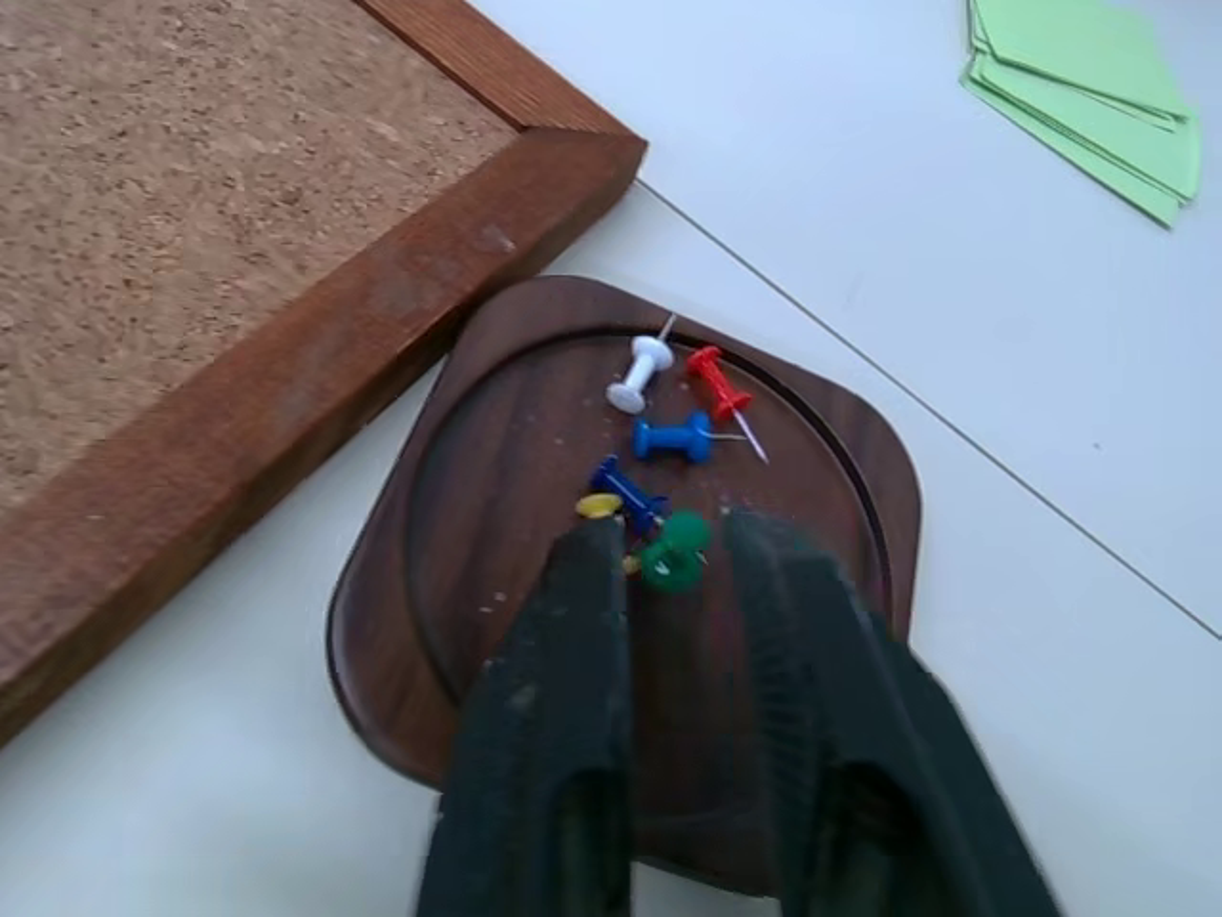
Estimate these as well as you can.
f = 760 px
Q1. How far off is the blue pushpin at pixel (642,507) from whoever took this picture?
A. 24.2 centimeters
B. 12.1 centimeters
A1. B

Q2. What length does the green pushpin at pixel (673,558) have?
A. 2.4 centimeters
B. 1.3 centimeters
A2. B

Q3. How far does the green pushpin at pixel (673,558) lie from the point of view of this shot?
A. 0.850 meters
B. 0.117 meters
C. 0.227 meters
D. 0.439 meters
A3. B

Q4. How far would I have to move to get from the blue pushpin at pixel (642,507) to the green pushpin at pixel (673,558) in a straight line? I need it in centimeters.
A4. 1.0 centimeters

